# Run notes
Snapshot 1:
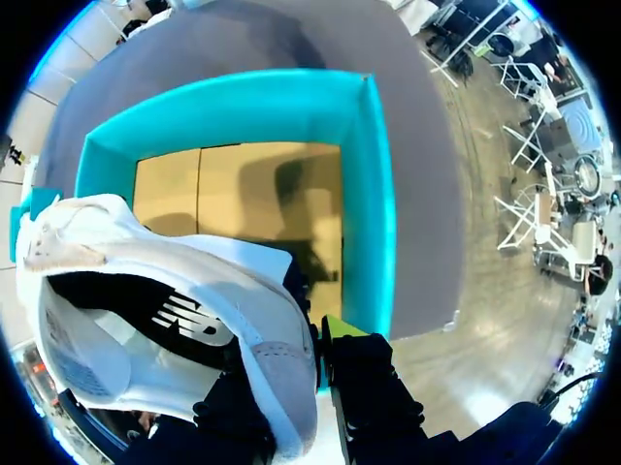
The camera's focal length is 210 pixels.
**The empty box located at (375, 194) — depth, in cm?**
16.3

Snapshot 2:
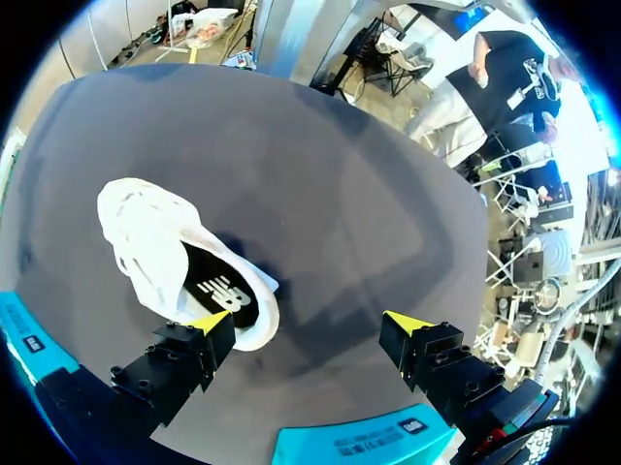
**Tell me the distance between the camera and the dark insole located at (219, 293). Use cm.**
20.9

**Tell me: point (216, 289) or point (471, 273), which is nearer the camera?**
point (216, 289)

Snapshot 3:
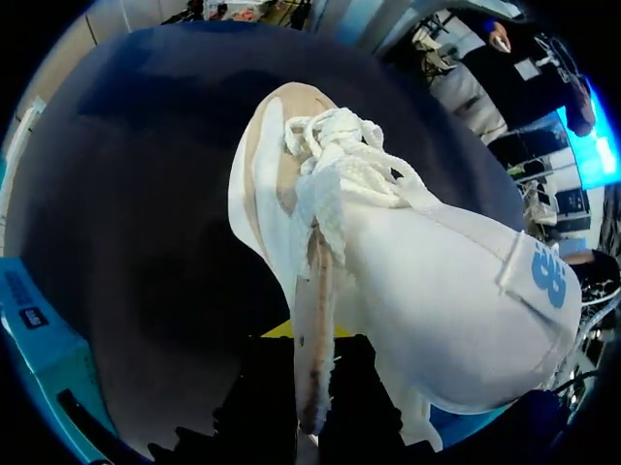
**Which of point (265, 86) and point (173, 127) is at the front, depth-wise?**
point (173, 127)

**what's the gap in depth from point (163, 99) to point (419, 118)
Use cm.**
10.6

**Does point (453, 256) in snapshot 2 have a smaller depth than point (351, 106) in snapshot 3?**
no

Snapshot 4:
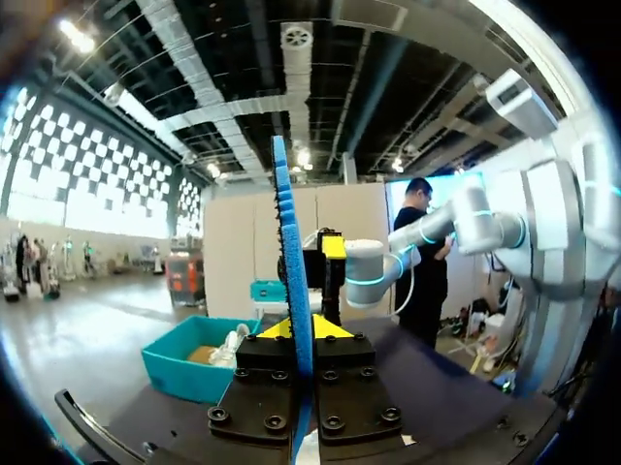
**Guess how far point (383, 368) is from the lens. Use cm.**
53.6

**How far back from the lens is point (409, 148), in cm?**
606.6

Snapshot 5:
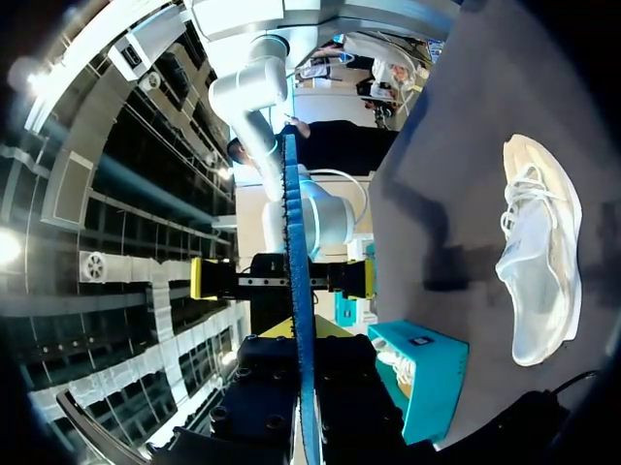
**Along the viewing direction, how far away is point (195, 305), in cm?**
508.9

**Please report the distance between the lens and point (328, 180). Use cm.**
219.7

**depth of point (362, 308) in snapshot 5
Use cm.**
161.2

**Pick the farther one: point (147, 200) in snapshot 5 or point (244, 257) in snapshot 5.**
point (147, 200) in snapshot 5

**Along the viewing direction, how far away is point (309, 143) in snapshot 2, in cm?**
31.9

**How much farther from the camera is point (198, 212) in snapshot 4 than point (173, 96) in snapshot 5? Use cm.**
486.7

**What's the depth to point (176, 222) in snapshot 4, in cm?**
713.8

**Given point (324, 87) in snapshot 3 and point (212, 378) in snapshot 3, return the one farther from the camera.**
point (324, 87) in snapshot 3

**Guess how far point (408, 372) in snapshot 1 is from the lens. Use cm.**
112.8

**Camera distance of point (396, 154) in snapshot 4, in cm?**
671.9

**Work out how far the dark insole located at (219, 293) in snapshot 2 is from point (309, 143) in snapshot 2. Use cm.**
26.5

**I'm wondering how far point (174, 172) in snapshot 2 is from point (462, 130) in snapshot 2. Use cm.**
142.7

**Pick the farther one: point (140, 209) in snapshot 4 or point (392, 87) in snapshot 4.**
point (140, 209) in snapshot 4

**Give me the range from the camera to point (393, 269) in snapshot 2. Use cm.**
33.9

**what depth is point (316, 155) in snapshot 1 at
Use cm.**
27.6

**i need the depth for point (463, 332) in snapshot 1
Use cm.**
114.8

